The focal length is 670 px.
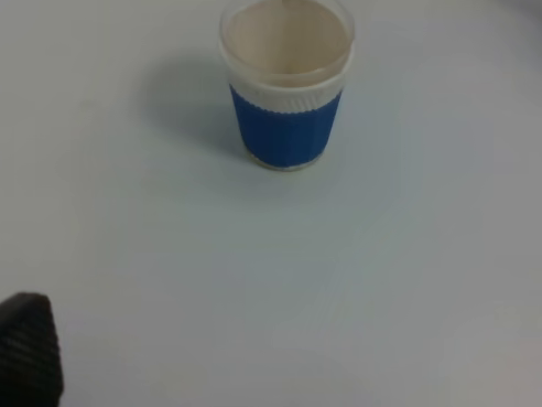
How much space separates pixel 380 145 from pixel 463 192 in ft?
0.201

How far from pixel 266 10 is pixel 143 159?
0.419ft

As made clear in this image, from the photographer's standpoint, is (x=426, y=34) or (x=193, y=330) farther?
(x=426, y=34)

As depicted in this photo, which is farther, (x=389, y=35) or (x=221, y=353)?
(x=389, y=35)

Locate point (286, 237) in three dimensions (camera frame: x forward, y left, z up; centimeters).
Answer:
(39.5, -0.9, -2.0)

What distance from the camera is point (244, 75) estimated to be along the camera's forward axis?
35.0cm

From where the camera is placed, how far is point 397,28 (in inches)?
19.84

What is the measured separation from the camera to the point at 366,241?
393 millimetres

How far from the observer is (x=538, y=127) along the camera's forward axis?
44.5 cm

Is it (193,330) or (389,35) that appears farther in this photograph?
(389,35)

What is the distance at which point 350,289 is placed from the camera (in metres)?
0.374

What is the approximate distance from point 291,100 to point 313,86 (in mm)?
15

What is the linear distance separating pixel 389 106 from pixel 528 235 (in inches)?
4.99

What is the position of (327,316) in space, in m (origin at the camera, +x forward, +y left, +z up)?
(0.365, -0.031, -0.061)

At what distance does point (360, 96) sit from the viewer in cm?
46.3

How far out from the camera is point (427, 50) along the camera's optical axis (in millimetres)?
490

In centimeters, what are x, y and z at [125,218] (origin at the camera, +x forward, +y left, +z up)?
(40.4, 8.7, -0.9)

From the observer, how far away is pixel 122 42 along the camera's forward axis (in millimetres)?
495

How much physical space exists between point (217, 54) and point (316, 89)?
160mm

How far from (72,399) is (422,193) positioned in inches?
9.04

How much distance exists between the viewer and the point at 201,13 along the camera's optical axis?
0.514 m
